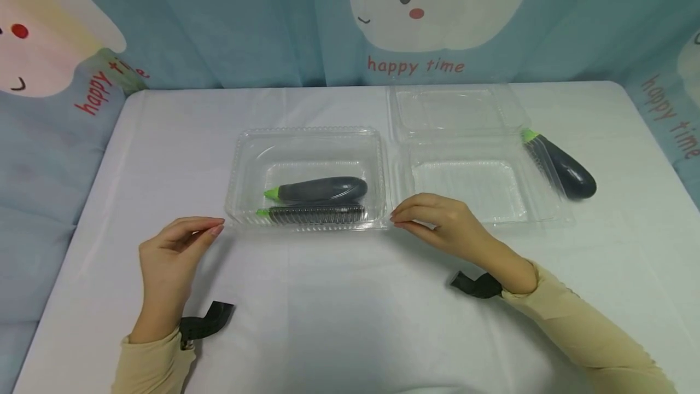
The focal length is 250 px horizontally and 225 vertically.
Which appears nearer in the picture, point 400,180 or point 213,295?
point 213,295

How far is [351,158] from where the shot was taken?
445mm

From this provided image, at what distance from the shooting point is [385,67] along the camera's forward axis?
1.566ft

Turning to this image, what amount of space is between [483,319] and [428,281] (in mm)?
90

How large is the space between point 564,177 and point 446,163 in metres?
0.186

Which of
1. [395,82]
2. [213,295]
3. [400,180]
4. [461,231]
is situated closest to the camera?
[461,231]

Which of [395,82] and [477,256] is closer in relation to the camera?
[477,256]

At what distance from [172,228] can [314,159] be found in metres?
0.236

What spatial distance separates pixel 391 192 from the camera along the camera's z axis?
0.428 m

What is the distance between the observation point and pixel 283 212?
1.336ft

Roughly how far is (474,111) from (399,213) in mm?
332

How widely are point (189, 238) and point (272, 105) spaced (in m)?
0.313

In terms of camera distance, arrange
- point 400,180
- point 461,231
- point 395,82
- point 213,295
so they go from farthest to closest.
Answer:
1. point 395,82
2. point 400,180
3. point 213,295
4. point 461,231

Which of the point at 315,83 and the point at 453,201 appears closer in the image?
the point at 453,201

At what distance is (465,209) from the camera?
28.6 cm

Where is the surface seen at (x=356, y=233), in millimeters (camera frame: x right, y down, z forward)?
(0, 64, 403)

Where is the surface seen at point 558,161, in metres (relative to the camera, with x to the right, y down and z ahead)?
(0.331, -0.065, 0.419)

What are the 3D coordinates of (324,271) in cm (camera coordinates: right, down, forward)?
(-4.9, 12.2, 37.6)

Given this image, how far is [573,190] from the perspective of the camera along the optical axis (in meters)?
0.406

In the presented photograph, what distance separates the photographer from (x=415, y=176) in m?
0.439

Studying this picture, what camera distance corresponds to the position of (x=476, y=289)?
0.332 m

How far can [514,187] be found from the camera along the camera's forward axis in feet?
1.413

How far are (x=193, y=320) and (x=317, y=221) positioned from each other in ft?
0.677
